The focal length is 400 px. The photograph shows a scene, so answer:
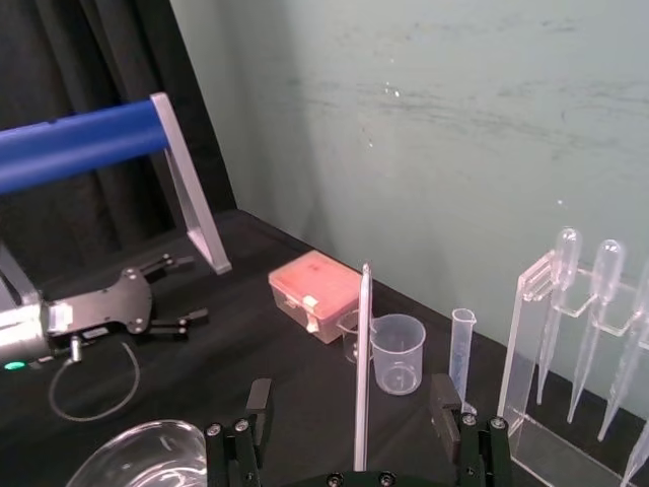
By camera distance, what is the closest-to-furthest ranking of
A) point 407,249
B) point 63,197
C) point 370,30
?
point 370,30, point 407,249, point 63,197

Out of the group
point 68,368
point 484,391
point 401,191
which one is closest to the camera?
point 484,391

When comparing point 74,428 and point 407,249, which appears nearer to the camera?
point 74,428

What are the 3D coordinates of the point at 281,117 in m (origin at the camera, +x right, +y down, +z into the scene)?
(-0.130, -0.367, 1.103)

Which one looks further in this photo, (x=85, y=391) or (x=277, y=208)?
(x=277, y=208)

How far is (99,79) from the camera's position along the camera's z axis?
3.106ft

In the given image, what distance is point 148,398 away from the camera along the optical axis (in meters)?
0.458

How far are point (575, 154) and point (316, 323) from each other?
432 mm

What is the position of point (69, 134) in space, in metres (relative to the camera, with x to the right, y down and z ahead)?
(-0.344, -0.153, 0.525)

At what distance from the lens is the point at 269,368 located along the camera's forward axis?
47.4 centimetres

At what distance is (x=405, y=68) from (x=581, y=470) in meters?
0.646

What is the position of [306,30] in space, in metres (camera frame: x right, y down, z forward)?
(-0.048, -0.483, 0.875)

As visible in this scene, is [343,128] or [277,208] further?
[277,208]

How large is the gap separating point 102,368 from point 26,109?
85.7 cm

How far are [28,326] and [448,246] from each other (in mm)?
703

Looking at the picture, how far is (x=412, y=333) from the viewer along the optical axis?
42.3 centimetres

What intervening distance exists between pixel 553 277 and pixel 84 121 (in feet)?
1.903

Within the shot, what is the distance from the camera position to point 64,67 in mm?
914

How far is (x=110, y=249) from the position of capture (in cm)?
114.8

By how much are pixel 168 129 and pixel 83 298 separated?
0.283 metres

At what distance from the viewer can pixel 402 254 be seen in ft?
3.137

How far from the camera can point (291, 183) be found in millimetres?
1223

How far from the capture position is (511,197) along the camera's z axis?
2.182ft
